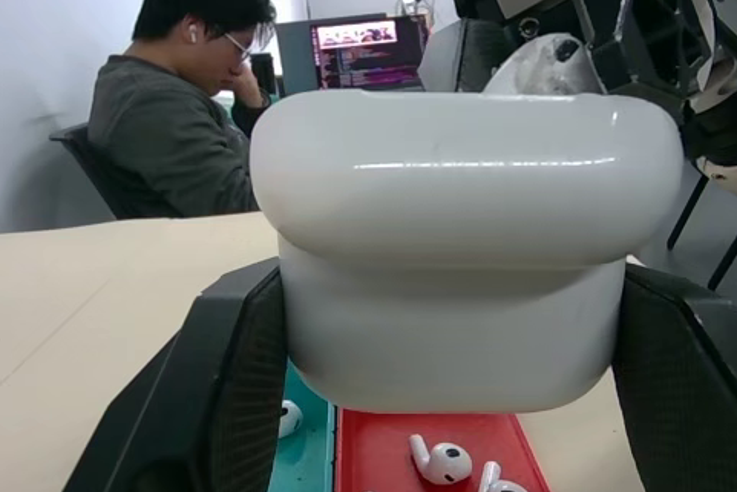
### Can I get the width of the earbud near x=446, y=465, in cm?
1.7 cm

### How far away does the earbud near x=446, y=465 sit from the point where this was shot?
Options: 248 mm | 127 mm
248 mm

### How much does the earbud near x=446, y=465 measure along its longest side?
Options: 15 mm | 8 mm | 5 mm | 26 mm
26 mm

